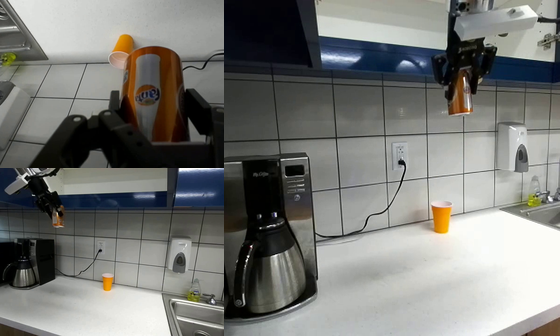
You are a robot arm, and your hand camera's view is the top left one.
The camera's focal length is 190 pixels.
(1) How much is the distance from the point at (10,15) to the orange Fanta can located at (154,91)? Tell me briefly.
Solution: 0.838 metres or so.
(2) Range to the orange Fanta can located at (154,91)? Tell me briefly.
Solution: Depth: 0.131 metres.
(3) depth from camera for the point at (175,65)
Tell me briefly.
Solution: About 0.151 metres from the camera.
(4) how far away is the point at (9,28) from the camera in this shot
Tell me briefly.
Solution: Roughly 0.887 metres.
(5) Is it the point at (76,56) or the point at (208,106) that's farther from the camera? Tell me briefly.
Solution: It's the point at (76,56).
